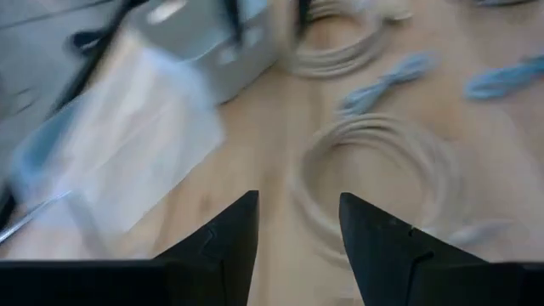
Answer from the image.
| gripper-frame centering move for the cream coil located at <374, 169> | right by 87 millimeters / down by 49 millimeters |
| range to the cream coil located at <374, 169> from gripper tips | 181 millimeters |
